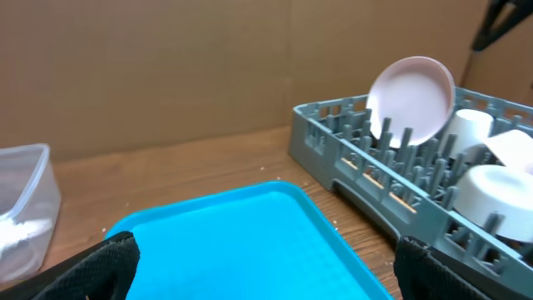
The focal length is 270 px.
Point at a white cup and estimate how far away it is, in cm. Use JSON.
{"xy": [470, 123], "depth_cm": 48.7}
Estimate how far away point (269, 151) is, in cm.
61.3
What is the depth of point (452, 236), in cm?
29.8
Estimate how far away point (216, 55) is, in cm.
58.3
